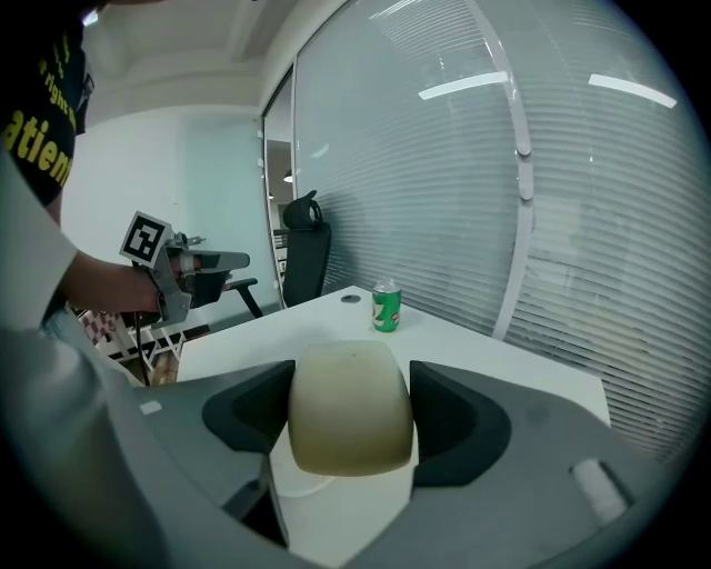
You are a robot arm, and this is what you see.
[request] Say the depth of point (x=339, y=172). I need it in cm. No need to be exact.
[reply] About 65 centimeters
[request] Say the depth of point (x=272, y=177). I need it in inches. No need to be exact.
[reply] About 67 inches
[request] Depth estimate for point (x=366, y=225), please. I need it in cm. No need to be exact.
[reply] About 63 centimeters
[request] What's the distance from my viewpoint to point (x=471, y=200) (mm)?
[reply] About 337 millimeters
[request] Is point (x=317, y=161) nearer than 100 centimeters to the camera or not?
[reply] Yes
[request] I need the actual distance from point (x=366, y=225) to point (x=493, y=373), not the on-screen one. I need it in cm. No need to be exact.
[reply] About 59 centimeters
